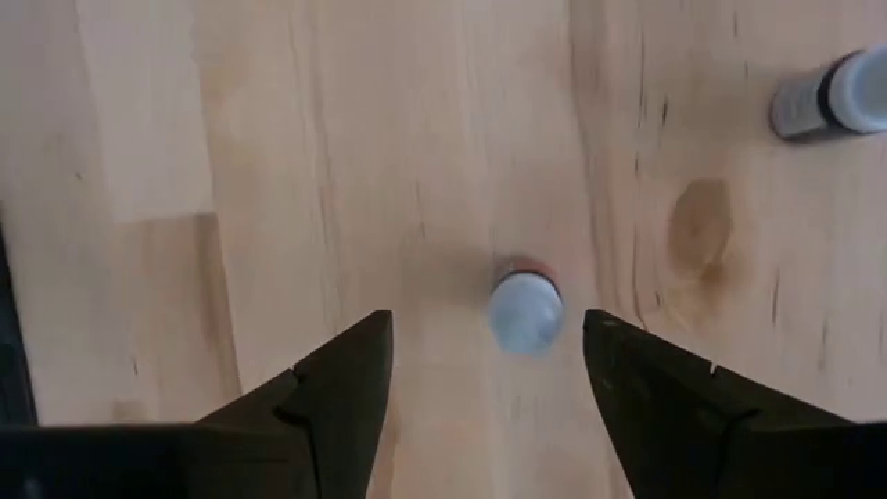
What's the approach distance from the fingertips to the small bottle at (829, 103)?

about 6 millimetres

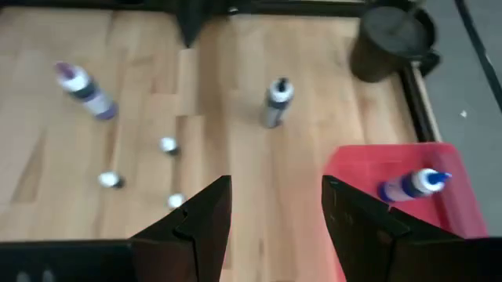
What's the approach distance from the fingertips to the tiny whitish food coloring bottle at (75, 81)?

about 224 millimetres

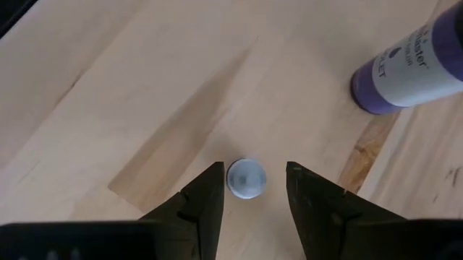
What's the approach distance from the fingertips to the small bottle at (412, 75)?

about 14 millimetres

